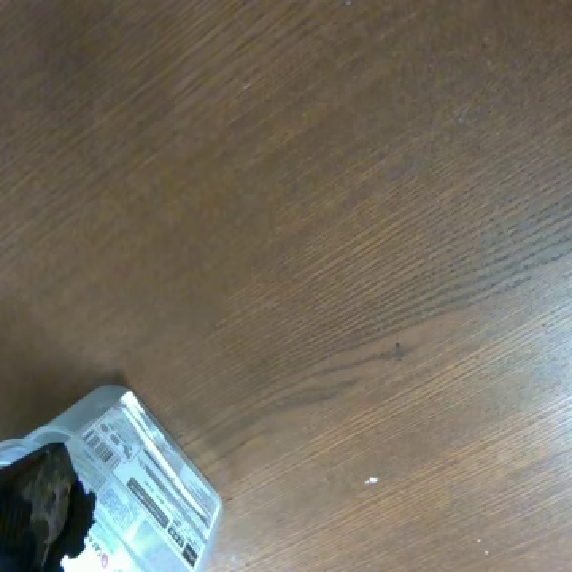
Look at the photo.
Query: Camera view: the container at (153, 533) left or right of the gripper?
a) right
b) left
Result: b)
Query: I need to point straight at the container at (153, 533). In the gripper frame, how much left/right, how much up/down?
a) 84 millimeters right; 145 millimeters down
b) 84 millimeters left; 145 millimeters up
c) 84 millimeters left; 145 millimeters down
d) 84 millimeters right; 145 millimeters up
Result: c)
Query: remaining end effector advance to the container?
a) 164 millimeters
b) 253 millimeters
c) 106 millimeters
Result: c)
